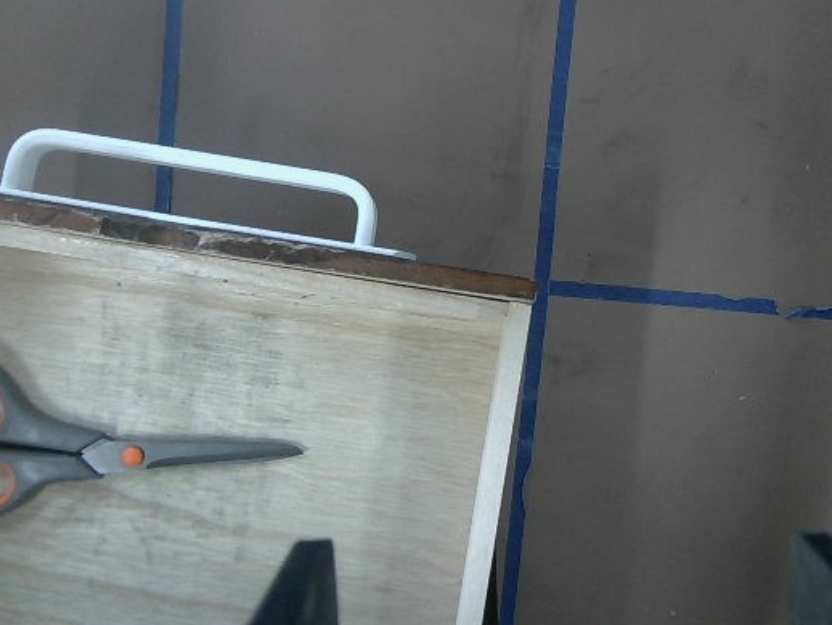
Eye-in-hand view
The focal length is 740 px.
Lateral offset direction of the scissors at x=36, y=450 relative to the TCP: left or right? left
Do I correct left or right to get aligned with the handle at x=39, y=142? left
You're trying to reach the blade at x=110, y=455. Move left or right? left
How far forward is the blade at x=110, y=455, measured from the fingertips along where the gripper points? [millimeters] 181
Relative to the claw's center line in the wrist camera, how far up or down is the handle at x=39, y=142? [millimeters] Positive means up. +103
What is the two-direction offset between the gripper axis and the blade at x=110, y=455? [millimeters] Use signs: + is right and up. [-194, -40]
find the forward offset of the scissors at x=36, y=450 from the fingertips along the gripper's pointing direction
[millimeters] 180
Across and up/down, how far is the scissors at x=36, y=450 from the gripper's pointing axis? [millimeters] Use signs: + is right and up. [-227, -38]
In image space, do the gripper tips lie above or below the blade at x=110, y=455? below
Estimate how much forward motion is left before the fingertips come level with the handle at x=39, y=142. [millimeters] 181
